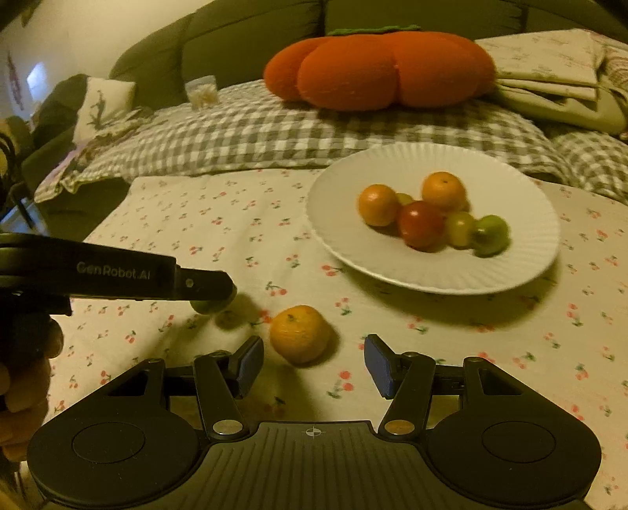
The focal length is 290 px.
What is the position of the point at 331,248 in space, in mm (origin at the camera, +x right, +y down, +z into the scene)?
(10, -14, 185)

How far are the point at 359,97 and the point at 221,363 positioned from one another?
0.322 m

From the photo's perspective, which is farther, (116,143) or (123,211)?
(116,143)

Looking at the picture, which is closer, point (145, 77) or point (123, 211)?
point (123, 211)

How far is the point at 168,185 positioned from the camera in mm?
422

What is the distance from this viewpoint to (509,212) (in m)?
0.211

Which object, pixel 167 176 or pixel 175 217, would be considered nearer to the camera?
pixel 175 217

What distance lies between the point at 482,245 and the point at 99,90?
4.968ft

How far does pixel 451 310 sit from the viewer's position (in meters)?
0.181

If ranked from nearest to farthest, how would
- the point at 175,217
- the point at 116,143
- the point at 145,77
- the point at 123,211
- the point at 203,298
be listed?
the point at 203,298
the point at 175,217
the point at 123,211
the point at 116,143
the point at 145,77

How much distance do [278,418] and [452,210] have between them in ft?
0.685

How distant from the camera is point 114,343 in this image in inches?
8.40

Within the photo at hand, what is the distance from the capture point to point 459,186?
0.733ft

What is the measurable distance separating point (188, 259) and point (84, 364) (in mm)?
151

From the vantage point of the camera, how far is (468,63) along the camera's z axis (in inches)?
10.00

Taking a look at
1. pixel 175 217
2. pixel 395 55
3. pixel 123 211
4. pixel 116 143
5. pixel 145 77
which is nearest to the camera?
pixel 395 55

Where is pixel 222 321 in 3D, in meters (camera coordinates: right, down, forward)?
(-0.069, 0.038, 0.211)

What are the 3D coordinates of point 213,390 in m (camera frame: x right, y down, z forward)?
(-0.028, 0.033, 0.072)

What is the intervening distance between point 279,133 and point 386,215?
22.7cm

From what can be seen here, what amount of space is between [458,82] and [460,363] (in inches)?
12.24

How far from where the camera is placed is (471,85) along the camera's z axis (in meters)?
0.269

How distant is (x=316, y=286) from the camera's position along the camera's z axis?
21.8 cm

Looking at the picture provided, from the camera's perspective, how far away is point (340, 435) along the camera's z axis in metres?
0.056
